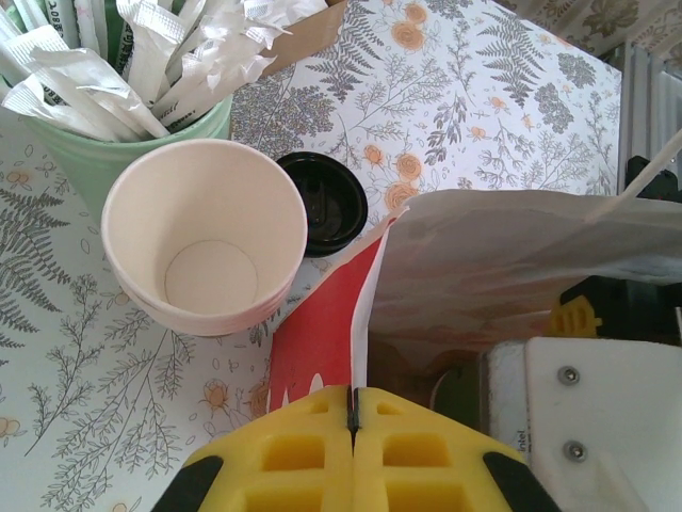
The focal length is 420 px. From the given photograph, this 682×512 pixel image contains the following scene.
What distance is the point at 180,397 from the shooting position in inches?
11.86

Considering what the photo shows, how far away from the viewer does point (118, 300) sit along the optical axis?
0.31 m

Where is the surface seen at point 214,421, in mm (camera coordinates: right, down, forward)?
(-95, 121, 303)

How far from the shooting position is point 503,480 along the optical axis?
0.06 m

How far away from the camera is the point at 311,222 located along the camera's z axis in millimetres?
352

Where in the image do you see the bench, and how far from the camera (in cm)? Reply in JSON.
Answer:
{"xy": [512, 107], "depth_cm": 49.6}

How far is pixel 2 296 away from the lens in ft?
0.95

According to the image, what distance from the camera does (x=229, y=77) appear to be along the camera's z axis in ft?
0.52

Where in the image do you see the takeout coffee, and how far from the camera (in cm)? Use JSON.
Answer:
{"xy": [208, 245], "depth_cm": 29.0}

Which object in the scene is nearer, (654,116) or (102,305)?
(102,305)

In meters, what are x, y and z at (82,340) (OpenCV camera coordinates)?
(-0.188, 0.060, 0.294)

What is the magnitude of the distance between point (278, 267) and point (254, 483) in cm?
17.6

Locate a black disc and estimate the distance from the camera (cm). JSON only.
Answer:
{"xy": [333, 202], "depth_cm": 37.0}

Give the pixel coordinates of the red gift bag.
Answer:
[321, 346]

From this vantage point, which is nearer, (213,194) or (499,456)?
(499,456)

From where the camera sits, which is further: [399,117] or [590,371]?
[399,117]

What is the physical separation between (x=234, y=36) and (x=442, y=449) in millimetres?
147

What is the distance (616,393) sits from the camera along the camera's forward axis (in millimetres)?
115

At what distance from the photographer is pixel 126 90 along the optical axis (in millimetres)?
142

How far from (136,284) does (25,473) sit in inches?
7.76

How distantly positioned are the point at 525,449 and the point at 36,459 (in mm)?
302
